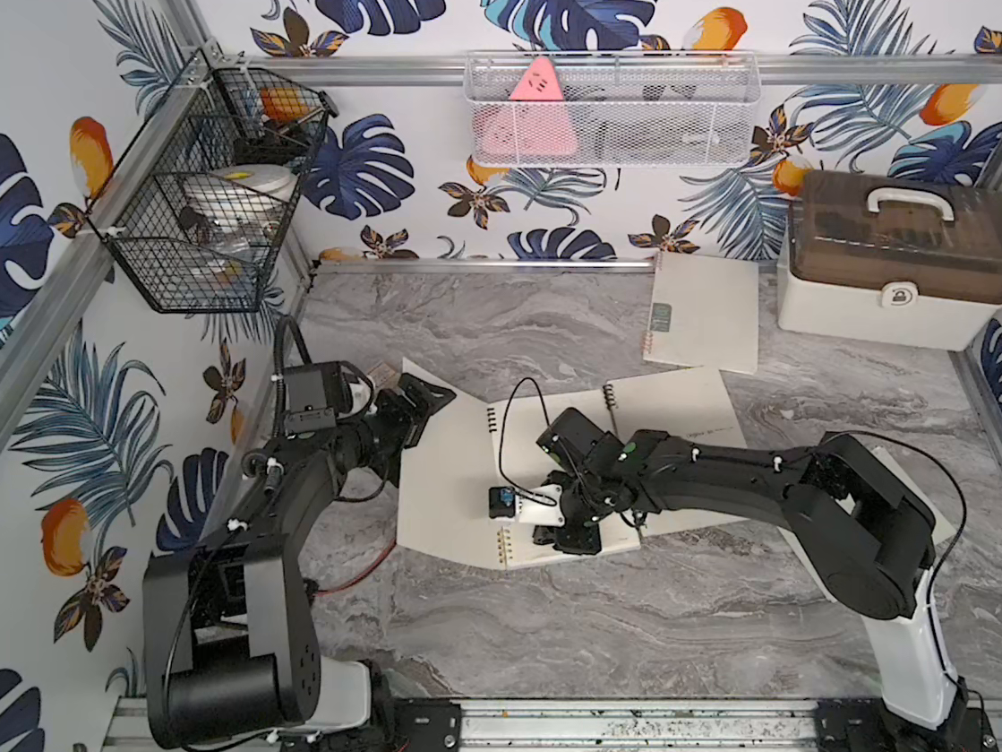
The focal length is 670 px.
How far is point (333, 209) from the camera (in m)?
1.193
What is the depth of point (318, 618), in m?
0.850
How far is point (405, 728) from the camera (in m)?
0.762
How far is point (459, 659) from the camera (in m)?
0.820
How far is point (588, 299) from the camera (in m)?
1.190
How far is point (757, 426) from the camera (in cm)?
102.8
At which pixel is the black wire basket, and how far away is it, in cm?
(200, 211), 83.0 cm
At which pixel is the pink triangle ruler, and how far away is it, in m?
(536, 123), 0.887 m
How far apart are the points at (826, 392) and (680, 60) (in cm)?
55.4
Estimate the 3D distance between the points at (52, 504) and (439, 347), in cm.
55.4
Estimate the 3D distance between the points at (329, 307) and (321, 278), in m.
0.086
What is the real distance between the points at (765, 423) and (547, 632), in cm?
44.6
